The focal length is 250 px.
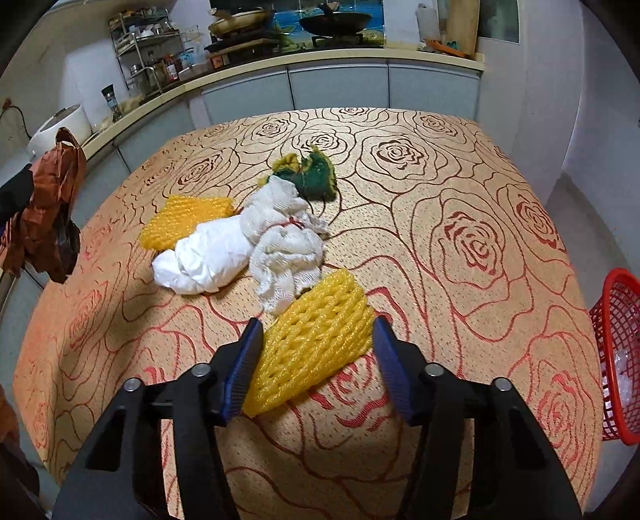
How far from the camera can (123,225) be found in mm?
247

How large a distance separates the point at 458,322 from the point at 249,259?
142mm

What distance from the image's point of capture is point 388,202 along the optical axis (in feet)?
0.652

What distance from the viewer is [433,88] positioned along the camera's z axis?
2.253 feet

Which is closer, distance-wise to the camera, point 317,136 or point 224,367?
point 224,367

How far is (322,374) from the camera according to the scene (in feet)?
0.362

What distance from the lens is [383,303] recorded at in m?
0.142

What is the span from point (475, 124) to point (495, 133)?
55.2cm

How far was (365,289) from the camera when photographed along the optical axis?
14.9 centimetres

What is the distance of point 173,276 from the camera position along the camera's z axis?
14.9 cm

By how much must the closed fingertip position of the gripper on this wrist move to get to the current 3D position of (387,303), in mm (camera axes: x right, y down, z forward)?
(40, -12, 12)

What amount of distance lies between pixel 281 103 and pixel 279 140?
0.670m

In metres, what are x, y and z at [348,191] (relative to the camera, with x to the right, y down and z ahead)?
(0.027, -0.065, 0.215)

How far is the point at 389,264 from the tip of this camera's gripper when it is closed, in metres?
0.065

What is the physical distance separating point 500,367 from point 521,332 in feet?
0.099

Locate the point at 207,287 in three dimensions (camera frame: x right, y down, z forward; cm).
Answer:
(-7.1, 1.6, 14.6)

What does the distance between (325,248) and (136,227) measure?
9.23 inches

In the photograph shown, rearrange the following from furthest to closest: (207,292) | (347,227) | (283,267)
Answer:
(347,227), (207,292), (283,267)

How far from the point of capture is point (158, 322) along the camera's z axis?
15.0 cm

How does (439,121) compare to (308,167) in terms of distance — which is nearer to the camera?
(308,167)

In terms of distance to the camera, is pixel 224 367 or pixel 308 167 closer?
pixel 224 367

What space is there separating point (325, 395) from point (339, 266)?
0.083 metres

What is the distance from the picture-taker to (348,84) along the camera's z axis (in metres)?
0.726

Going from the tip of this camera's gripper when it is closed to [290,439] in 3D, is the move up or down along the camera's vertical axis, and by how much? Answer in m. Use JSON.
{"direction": "down", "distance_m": 0.050}

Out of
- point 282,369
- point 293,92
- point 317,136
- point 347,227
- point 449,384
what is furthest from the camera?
point 293,92

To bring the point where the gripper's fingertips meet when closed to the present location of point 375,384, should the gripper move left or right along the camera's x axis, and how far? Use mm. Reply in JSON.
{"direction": "right", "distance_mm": 28}

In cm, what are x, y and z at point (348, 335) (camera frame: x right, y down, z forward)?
(1.5, 3.6, 11.8)
